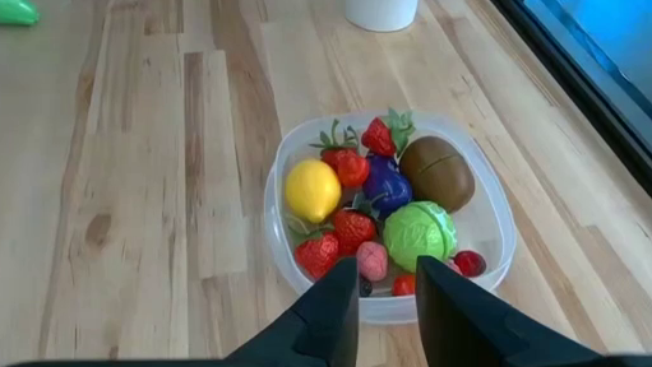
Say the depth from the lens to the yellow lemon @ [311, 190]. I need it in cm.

Looks like 30.6 centimeters.

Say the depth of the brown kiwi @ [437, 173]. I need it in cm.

Looks like 30.7 centimeters.

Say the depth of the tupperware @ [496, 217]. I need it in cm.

Looks like 34.4 centimeters.

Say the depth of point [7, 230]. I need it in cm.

Looks like 32.6 centimeters.

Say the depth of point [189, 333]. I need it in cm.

Looks like 27.8 centimeters.

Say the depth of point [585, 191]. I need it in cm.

Looks like 36.6 centimeters.

